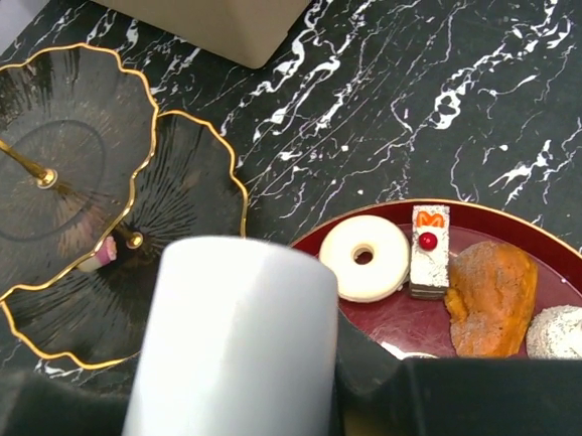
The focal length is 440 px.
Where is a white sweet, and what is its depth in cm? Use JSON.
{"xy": [364, 234], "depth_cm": 33.6}
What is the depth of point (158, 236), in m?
0.415
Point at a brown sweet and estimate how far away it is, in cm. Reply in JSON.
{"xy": [493, 269], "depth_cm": 30.8}
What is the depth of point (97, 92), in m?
0.320
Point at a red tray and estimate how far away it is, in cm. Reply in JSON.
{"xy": [405, 321], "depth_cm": 33.3}
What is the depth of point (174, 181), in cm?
42.6
